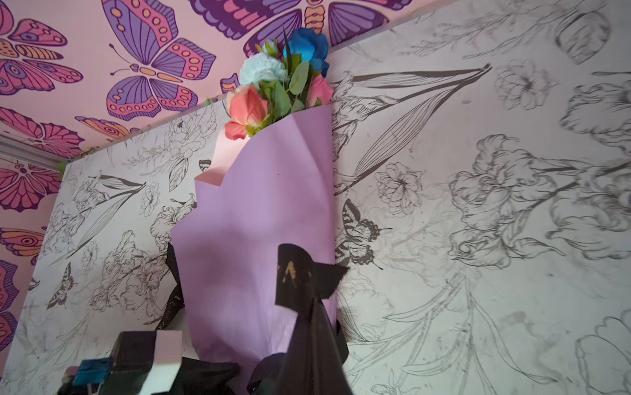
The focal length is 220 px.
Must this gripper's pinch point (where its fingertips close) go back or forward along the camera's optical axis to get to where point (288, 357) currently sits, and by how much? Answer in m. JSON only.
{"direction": "back", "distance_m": 0.027}

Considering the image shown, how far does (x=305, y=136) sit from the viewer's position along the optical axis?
0.278 meters

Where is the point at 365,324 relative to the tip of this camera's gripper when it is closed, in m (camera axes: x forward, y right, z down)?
(0.153, 0.064, 0.087)

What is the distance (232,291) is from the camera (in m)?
0.277

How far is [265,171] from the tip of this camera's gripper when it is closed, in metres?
0.189

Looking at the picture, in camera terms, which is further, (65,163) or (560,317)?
(65,163)

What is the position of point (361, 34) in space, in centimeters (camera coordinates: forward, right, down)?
(39.3, 9.1, -26.1)

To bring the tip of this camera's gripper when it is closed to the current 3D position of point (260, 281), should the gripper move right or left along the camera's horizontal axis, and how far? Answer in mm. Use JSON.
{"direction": "left", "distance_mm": 55}

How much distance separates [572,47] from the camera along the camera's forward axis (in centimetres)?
25.2

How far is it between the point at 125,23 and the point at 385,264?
0.509 metres

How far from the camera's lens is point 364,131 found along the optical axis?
12.42 inches

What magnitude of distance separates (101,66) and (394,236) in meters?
0.572

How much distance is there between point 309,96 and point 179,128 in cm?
32.0

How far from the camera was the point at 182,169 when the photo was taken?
0.431m

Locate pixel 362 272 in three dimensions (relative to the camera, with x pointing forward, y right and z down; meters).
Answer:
(0.264, 0.063, 0.089)

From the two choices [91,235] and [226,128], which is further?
[91,235]

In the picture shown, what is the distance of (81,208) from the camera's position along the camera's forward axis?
521 millimetres

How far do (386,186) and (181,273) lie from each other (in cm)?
30.8

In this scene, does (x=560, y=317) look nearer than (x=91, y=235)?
Yes

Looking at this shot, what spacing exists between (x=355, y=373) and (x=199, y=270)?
0.229m

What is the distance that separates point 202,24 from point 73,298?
0.544 m

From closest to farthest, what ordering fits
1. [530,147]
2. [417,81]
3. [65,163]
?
1. [530,147]
2. [417,81]
3. [65,163]

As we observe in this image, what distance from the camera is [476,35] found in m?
0.297

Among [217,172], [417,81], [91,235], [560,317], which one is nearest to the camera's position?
[560,317]

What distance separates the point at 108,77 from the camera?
1.411ft

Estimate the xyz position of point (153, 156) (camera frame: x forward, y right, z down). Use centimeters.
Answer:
(47.6, -33.3, -7.2)

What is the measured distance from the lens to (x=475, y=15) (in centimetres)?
30.5
